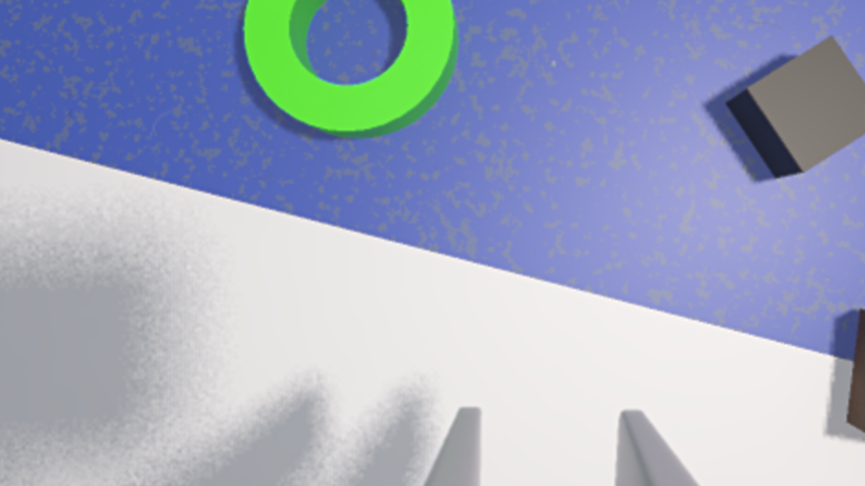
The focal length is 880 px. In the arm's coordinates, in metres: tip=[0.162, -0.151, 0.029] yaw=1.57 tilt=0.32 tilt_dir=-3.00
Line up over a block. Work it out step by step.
Block: pixel (807, 109)
Spot straight below the gripper: (537, 353)
Error right in the image: about 0.066 m
Error up in the image: about 0.065 m
Image right, in the arm's axes = (cos(yaw), sin(yaw)) = (cos(1.57), sin(1.57)) = (0.001, 1.000)
Image up, in the arm's axes = (-sin(yaw), cos(yaw)) = (-1.000, 0.001)
Move = error right * image right + error up * image up = 0.066 * (0.001, 1.000) + 0.065 * (-1.000, 0.001) = (-0.065, 0.066) m
Goal = tip + move = (0.162, -0.151) + (-0.065, 0.066) = (0.097, -0.085) m
Length of the move = sqrt((-0.065)^2 + 0.066^2) = 0.093 m
Lined up to begin with (within 0.02 m)? 0.093 >= 0.02, so no
